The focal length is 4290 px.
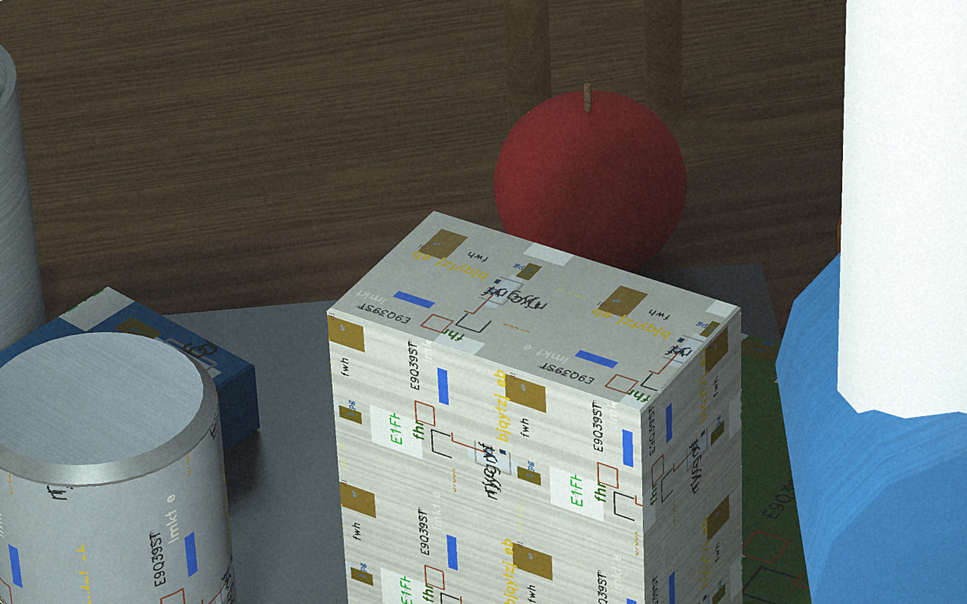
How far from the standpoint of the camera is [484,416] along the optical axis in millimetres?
1200

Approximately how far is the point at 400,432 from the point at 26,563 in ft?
0.422

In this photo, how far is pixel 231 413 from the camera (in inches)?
56.11

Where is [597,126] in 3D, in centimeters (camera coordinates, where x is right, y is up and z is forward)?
(3.9, 6.0, 147.2)

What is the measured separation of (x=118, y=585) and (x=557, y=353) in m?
0.166

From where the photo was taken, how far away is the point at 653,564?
47.35 inches

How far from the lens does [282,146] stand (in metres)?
3.118

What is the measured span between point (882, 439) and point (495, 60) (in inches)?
85.63

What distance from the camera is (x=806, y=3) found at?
3.250 meters

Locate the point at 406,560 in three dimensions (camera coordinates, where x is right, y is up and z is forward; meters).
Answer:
(-0.022, -0.075, 1.249)

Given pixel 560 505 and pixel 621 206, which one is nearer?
pixel 560 505

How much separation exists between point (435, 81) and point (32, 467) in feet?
6.384

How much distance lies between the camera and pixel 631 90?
316.0 cm

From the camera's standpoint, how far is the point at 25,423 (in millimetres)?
1264

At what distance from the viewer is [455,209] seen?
1545 mm

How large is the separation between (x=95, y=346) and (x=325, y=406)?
0.169 metres

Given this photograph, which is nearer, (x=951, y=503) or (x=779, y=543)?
(x=951, y=503)

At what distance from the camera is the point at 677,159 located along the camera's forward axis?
1.484 m

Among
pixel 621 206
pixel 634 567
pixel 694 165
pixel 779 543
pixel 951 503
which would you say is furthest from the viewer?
pixel 694 165

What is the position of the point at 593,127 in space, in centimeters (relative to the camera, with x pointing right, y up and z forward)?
(3.8, 6.0, 147.2)

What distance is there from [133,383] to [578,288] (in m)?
0.149

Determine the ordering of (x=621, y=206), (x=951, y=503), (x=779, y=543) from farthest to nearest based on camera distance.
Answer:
1. (x=621, y=206)
2. (x=779, y=543)
3. (x=951, y=503)

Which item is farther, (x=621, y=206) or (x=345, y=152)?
(x=345, y=152)
